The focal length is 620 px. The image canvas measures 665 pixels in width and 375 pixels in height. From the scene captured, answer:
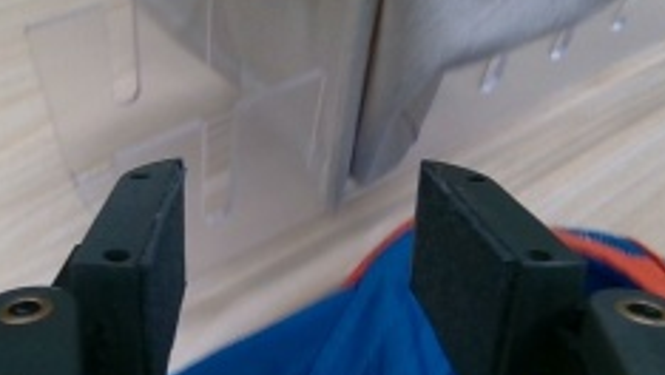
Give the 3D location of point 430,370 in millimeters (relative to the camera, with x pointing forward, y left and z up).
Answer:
(147, -23, -43)

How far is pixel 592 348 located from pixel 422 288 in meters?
0.041

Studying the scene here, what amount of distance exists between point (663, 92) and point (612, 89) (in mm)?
23

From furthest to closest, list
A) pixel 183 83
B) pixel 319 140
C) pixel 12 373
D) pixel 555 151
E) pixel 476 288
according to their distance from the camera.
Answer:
pixel 555 151 → pixel 183 83 → pixel 319 140 → pixel 476 288 → pixel 12 373

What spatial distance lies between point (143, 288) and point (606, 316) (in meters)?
0.056

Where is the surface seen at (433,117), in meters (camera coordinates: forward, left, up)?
(0.228, -0.035, 0.025)

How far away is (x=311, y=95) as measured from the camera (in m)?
0.177

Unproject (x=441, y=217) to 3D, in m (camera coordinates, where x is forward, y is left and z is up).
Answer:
(0.102, -0.017, -0.005)

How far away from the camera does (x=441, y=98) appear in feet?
0.729

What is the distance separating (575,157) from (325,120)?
0.126 m

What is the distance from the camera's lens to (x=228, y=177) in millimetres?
173

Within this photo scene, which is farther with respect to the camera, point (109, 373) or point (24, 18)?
point (24, 18)

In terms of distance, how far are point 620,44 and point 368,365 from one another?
0.222 metres

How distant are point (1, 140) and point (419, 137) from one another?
16.3 centimetres

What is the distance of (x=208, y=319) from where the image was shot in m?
0.194

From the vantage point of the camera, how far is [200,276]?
7.96 inches

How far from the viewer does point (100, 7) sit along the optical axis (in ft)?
0.612

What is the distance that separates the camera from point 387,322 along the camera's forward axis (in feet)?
0.491

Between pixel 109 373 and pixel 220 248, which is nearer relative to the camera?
pixel 109 373

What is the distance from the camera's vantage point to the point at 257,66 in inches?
8.50

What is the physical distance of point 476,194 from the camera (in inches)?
3.93

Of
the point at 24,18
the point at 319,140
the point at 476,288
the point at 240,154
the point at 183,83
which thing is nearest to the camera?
the point at 476,288

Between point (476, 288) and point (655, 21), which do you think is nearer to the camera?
point (476, 288)
